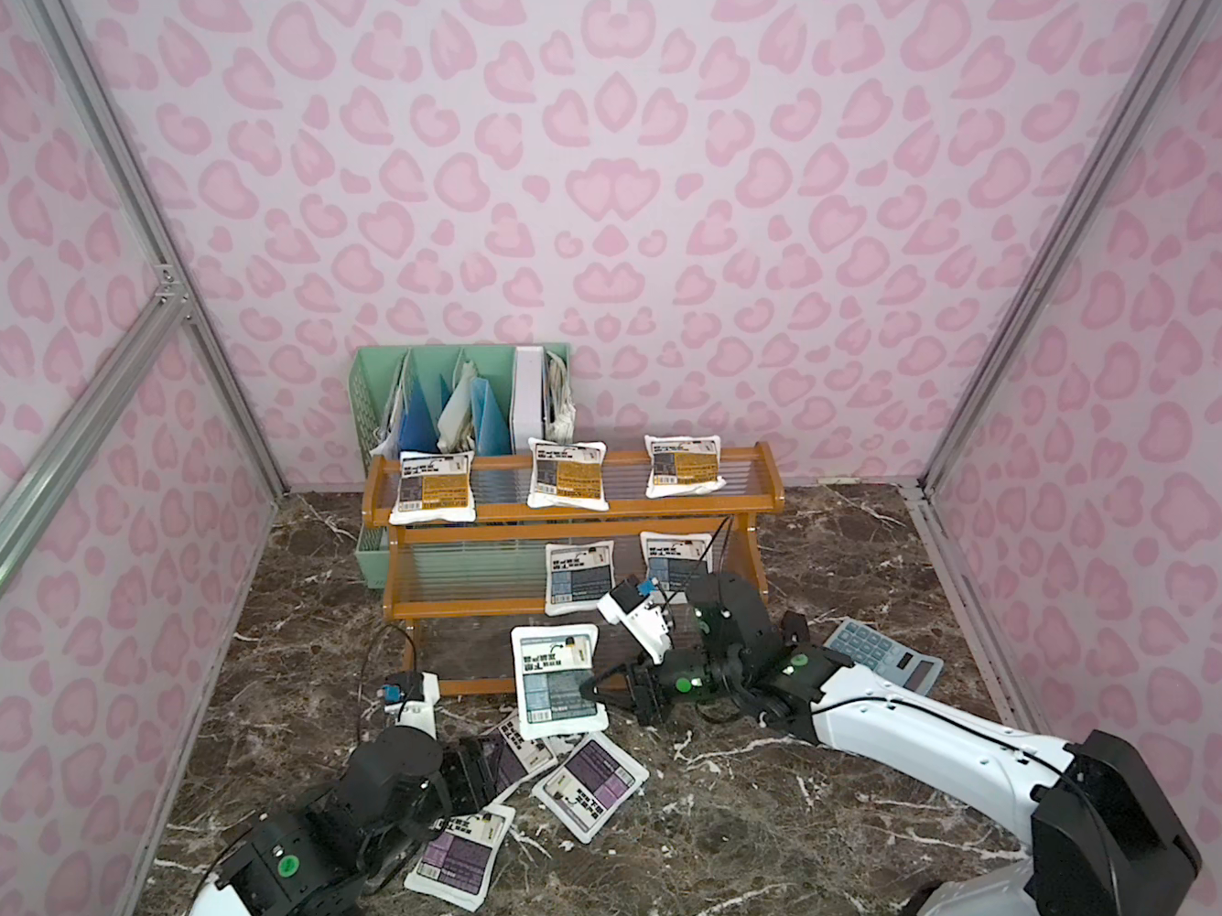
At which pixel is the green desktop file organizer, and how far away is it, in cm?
(483, 400), 99.1 cm
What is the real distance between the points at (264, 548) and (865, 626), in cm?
98.0
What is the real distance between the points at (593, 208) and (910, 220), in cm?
42.6
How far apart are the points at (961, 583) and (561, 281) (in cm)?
80.8
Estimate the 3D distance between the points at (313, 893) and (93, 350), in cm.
69.4
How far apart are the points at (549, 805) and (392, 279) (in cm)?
75.6
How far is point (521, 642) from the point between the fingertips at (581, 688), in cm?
8.5
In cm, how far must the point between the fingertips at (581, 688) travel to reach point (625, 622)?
10.5
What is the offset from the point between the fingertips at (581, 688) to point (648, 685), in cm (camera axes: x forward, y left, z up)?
-8.1, -6.6, 2.0
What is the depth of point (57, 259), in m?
0.759
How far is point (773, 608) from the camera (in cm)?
106.6
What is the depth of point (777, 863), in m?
0.830
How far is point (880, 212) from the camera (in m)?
0.917
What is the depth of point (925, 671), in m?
0.952
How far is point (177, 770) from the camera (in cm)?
95.3
